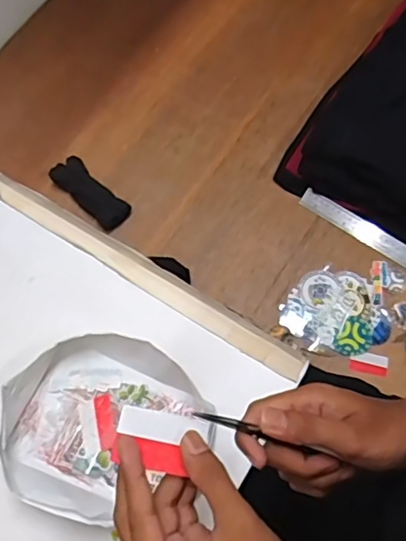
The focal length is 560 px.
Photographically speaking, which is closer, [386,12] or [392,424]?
[392,424]

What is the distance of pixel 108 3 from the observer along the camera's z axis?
99.7 centimetres

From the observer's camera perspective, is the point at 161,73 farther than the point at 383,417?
Yes

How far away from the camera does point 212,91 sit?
0.912 m

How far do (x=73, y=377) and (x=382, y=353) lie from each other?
15.91 inches

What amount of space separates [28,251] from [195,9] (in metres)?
0.555

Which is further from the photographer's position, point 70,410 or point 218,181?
point 218,181

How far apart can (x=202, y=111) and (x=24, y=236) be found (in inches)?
15.64

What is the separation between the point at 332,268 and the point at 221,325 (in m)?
0.254

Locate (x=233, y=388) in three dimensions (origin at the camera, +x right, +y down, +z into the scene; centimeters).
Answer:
(3.3, 12.2, 57.6)

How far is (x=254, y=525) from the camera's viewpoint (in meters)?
0.338

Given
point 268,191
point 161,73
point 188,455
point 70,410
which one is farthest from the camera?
point 161,73

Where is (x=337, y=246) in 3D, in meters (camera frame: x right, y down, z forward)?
(0.198, -0.035, 0.798)

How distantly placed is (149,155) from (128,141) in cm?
3.9

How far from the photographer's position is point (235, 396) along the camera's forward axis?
57.3cm

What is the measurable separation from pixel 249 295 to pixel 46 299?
28.4 centimetres

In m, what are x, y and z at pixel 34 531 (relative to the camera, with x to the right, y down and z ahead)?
(-0.159, 0.252, 0.564)

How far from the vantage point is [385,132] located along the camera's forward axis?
2.577ft

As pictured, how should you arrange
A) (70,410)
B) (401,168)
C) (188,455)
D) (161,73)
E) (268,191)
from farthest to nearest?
1. (161,73)
2. (268,191)
3. (401,168)
4. (70,410)
5. (188,455)

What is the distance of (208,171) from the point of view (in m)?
0.861

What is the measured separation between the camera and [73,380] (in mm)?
586

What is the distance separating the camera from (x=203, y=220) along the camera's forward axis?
2.706 feet

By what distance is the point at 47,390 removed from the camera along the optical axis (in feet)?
1.919
